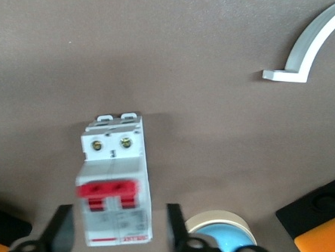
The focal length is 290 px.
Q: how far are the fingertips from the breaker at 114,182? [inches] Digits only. 0.9
